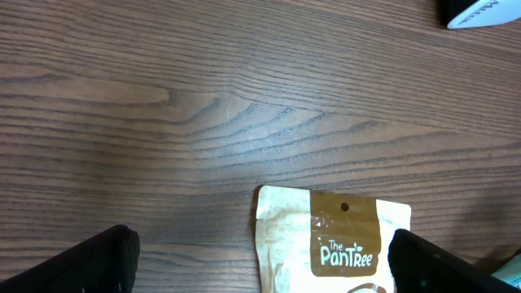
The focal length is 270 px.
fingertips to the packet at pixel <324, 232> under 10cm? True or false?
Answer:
False.
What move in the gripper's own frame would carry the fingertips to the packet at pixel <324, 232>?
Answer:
5.1cm right, 8.3cm down, 9.0cm forward.
